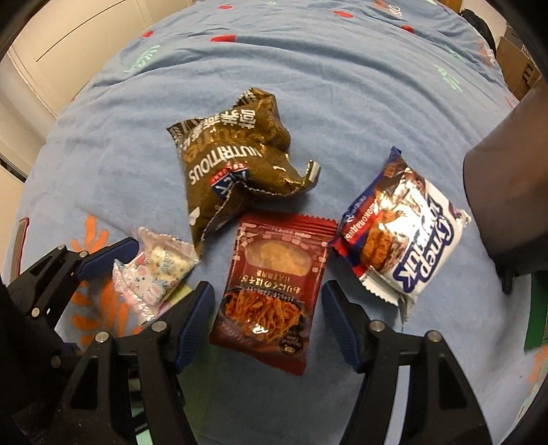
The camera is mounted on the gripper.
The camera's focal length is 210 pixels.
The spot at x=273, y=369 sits 9.8 cm from the camera.
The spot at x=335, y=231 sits 10.8 cm from the camera.
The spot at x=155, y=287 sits 10.9 cm from the camera.
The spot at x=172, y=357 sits 5.9 cm from the camera.
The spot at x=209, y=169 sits 9.7 cm from the camera.
